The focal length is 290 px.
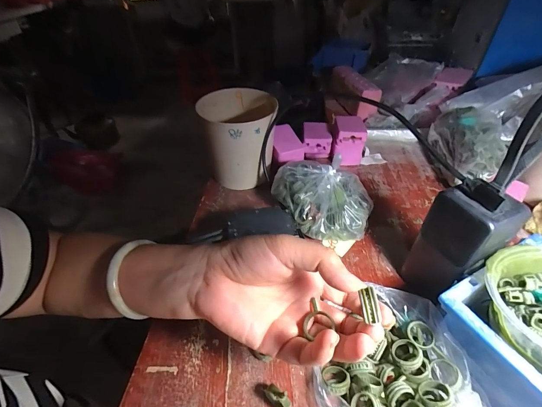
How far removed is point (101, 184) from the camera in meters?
1.556

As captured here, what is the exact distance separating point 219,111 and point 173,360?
349mm

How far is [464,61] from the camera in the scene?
2.276 ft

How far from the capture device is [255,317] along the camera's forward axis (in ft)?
0.701

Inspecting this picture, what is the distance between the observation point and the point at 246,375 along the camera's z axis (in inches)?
10.50

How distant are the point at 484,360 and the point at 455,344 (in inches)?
0.80

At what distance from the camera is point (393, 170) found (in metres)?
0.494

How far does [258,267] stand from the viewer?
0.667ft

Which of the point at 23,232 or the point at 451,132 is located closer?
the point at 23,232

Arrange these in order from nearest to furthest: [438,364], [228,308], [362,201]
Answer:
[228,308] → [438,364] → [362,201]

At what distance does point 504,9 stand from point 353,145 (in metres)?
0.440

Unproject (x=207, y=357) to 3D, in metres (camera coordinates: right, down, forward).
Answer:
(-0.061, 0.148, 0.277)

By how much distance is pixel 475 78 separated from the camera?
0.639 m

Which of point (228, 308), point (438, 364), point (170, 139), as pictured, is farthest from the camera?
point (170, 139)

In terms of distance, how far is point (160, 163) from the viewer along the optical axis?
6.601 feet

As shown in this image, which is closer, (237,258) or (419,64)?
(237,258)

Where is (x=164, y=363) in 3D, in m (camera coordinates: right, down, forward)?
(-0.101, 0.152, 0.273)

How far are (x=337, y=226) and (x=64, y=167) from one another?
65.69 inches

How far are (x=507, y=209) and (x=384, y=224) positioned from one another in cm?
17.5

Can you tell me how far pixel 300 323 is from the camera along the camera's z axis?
21.9 centimetres

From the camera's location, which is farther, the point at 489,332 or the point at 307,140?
the point at 307,140

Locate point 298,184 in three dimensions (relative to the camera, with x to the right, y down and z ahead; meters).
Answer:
(0.036, -0.026, 0.381)

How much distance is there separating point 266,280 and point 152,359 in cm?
15.7
